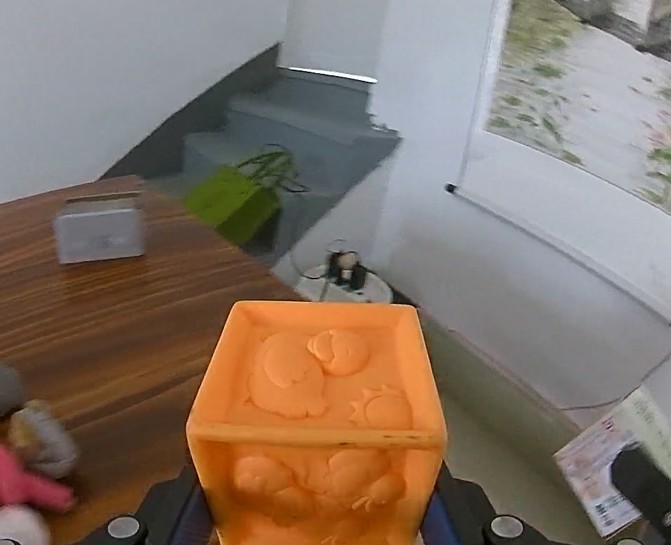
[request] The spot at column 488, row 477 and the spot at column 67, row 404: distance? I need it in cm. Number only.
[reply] 31.9
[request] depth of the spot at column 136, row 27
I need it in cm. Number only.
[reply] 148.8
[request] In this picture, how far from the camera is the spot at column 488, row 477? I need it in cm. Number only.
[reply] 27.2
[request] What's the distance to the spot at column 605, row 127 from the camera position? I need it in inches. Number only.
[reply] 33.7
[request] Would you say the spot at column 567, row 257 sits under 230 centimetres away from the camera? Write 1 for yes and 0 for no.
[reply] 1
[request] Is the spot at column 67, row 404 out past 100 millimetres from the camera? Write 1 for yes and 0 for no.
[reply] 1
